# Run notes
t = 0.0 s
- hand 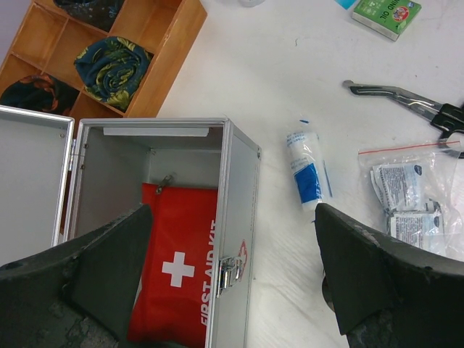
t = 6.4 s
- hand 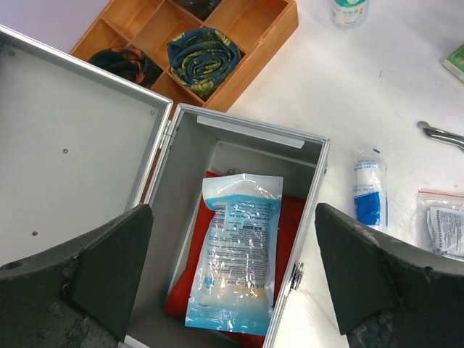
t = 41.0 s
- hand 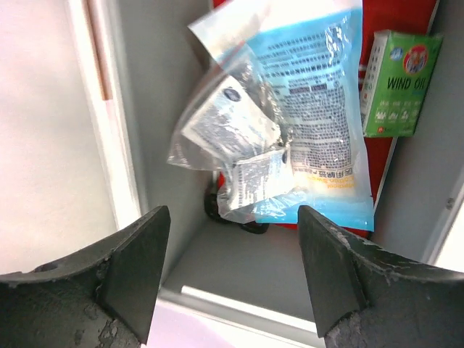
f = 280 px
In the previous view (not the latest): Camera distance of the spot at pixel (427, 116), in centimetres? 33.2 centimeters
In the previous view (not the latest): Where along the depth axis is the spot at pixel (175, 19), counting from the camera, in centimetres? 44.0 centimeters
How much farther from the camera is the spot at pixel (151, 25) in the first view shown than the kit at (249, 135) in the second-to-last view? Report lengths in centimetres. 12.5 centimeters
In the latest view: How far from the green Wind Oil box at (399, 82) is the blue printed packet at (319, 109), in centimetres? 4.5 centimeters
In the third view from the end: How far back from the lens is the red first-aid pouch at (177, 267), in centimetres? 30.3 centimeters
